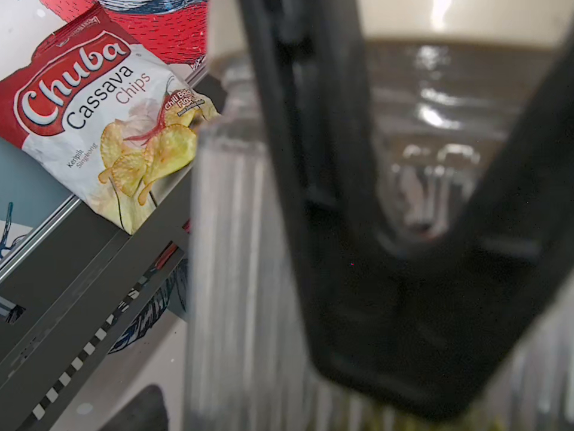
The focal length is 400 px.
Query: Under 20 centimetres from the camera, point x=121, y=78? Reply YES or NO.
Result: NO
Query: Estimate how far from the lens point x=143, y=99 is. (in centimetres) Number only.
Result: 47.6
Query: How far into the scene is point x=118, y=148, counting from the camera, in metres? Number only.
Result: 0.469
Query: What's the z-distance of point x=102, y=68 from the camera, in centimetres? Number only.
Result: 47.8
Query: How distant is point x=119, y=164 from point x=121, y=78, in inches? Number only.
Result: 3.6
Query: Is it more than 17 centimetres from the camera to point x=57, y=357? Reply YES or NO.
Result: YES
